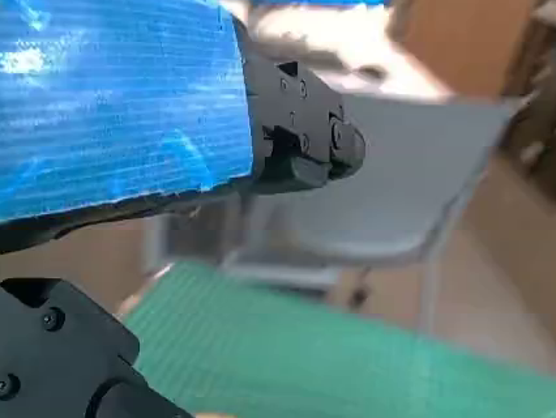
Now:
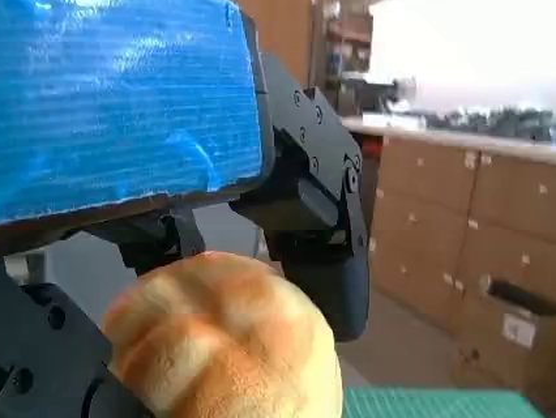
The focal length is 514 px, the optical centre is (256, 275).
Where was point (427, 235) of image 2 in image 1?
out of view
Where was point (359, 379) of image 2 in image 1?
[529, 321]
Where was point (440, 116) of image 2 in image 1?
out of view
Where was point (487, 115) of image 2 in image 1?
out of view
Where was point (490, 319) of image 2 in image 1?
out of view
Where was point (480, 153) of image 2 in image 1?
out of view
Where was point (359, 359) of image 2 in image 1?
[533, 299]
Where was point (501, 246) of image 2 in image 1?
out of view
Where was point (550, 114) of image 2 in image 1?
out of view
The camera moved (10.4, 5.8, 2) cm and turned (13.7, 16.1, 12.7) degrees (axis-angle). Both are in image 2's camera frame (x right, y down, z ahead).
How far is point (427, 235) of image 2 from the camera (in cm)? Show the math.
In image 1: out of view, so can't triangulate
Estimated depth: about 226.9 cm
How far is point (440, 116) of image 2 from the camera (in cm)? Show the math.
In image 1: out of view, so can't triangulate
Estimated depth: about 259.1 cm
